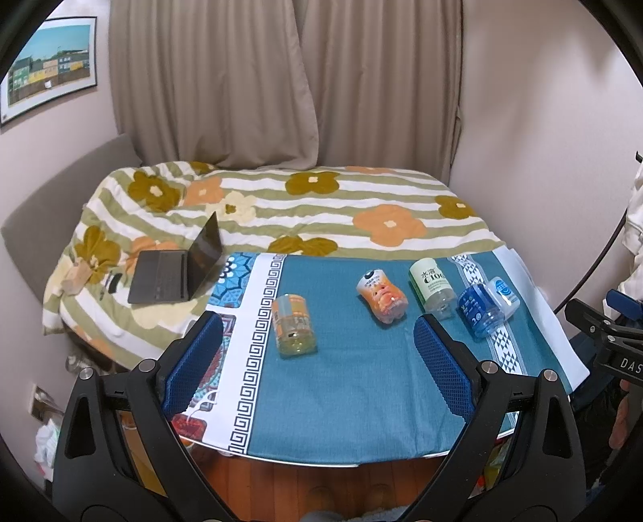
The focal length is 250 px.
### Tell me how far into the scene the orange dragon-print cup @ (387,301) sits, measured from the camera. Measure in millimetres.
374 millimetres or so.

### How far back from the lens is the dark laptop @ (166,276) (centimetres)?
Roughly 72.2 centimetres from the viewpoint.

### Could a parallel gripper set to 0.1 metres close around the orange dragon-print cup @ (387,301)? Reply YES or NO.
YES

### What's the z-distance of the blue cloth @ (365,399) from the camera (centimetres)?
The depth is 29.8 centimetres.

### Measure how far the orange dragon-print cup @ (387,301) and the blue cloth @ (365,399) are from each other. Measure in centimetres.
I get 15.6 centimetres.

